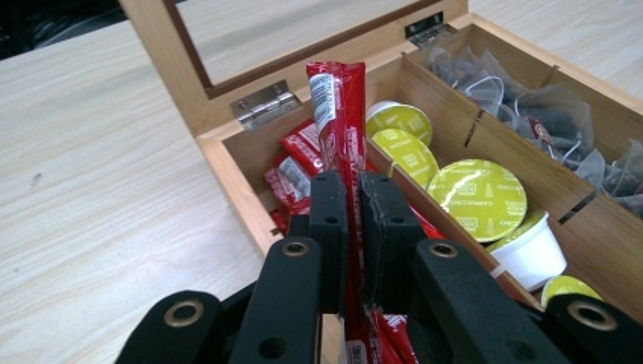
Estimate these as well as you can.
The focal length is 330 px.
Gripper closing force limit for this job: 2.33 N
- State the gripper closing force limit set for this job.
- 2.33 N
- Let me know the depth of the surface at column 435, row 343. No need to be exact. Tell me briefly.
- The distance from the camera to the surface at column 435, row 343 is 67 mm.
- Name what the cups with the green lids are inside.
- A wooden box
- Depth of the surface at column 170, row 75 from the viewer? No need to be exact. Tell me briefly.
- The surface at column 170, row 75 appears at a camera distance of 174 mm.
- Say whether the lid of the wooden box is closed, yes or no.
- No, the lid is open.
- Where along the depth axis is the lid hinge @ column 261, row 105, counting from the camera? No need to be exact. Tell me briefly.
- The z-distance from the camera to the lid hinge @ column 261, row 105 is 203 mm.
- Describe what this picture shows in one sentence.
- A black gripper holds a red stick packet above an open wooden box with compartments of red packets, green-lidded cups and translucent bags, on a pale wood-grain surface.
